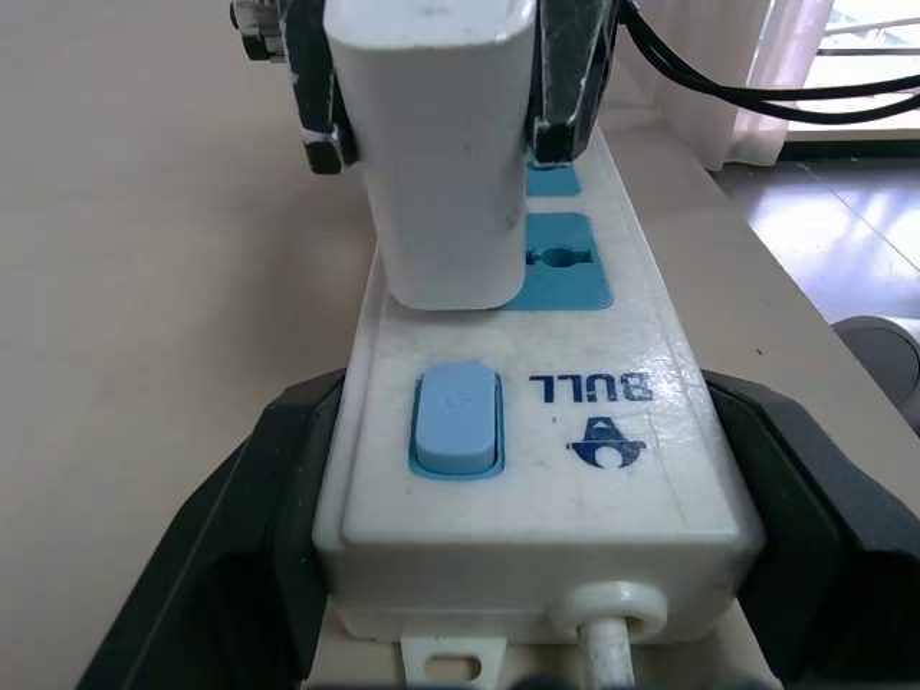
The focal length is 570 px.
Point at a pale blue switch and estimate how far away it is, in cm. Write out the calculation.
Pixel: (454, 413)
Endpoints: (416, 419), (496, 419)
Apparent span = 496 - 416 = 80 px
Physical span ≈ 1.1 cm
Distance from the camera = focal length × physical span / apparent span = 570 × 1.1 / 80 = 7.8 cm
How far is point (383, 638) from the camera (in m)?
0.087
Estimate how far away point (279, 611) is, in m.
0.064
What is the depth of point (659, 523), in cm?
6.6
